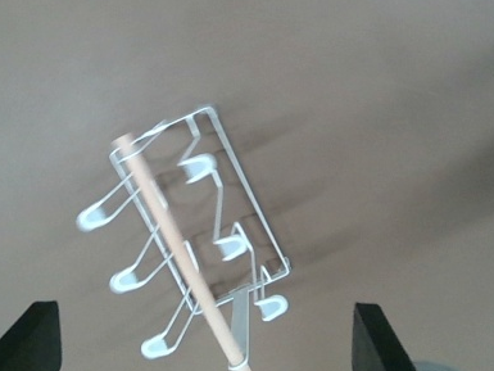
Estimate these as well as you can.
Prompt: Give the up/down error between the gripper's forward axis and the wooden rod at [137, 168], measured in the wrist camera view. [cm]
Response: 2 cm up

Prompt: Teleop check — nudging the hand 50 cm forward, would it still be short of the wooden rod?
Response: No

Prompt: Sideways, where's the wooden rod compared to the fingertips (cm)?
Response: 8 cm left

